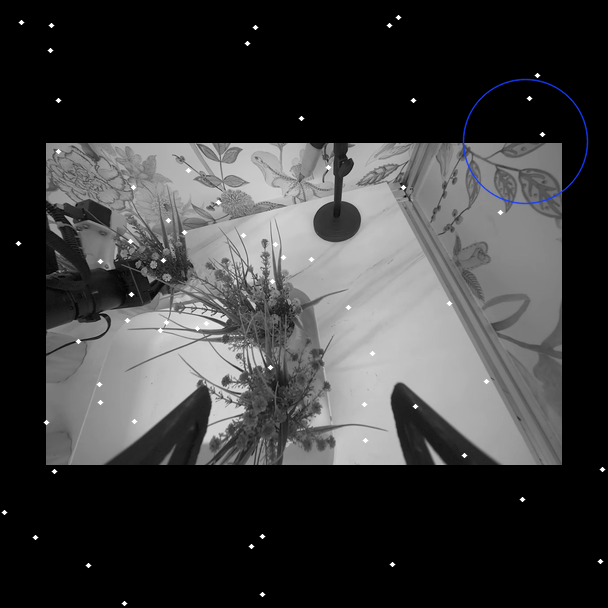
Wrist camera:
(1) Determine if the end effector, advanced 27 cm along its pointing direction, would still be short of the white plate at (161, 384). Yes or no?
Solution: No.
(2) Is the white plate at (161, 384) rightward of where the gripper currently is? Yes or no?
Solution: No.
